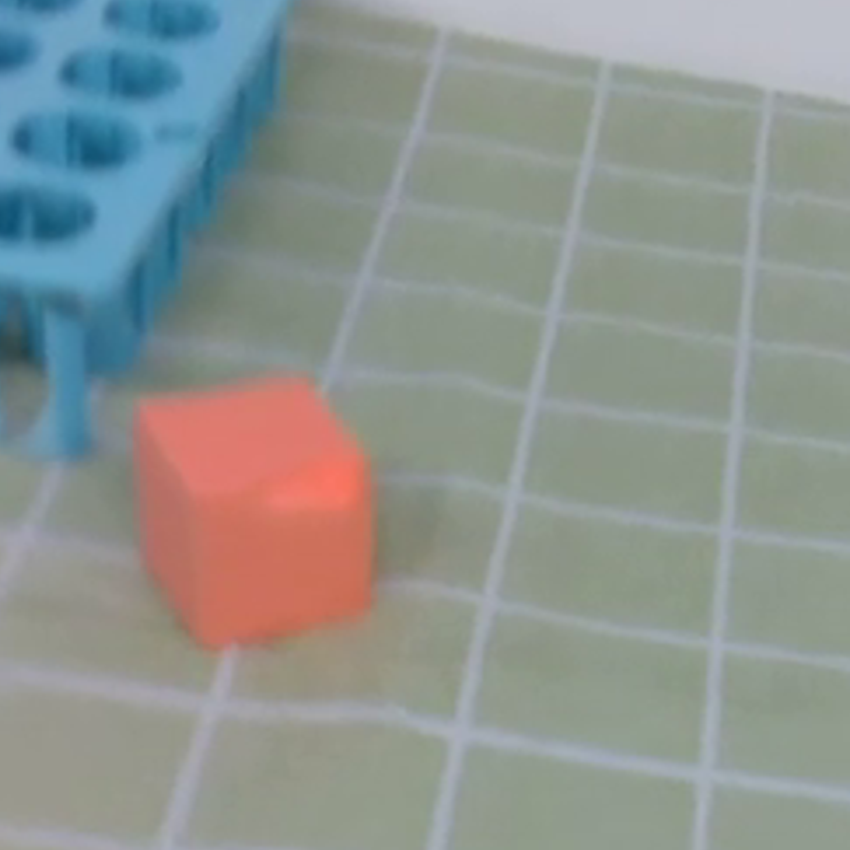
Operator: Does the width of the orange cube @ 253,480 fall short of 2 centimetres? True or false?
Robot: False.
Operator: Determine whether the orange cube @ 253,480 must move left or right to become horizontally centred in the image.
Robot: Right.
